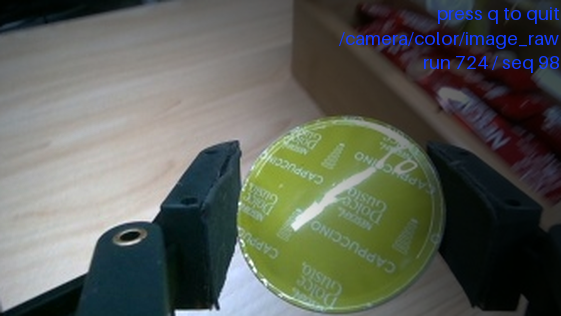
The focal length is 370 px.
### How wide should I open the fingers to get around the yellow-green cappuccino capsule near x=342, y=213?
I'd put it at 46 mm.

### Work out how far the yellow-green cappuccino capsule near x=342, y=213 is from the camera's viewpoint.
80 mm from the camera.

